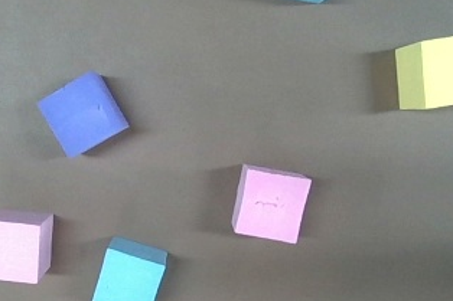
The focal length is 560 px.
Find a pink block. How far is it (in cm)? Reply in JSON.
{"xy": [270, 196], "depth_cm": 52.9}
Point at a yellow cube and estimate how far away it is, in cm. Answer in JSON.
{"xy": [447, 71], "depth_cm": 49.7}
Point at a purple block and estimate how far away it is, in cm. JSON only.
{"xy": [81, 111], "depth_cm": 52.0}
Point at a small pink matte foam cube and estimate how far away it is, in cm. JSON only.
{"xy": [15, 239], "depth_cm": 54.5}
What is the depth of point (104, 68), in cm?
56.9
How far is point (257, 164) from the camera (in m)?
0.583
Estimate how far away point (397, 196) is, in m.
0.584
